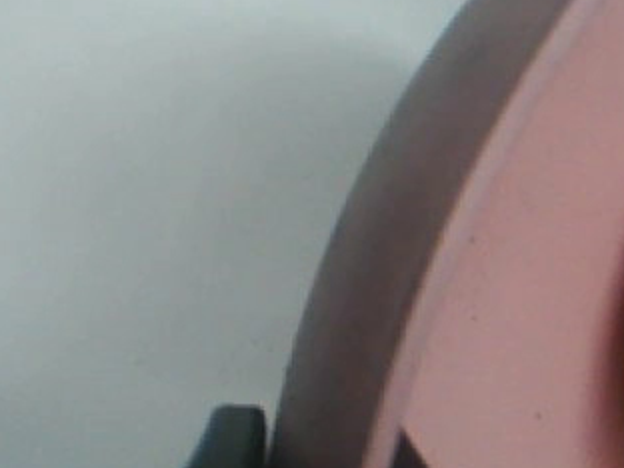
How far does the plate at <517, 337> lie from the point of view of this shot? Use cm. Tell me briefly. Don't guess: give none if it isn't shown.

13.5 cm from the camera.

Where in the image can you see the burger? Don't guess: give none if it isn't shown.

none

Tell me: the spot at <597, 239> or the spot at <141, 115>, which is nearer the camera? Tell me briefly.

the spot at <597, 239>

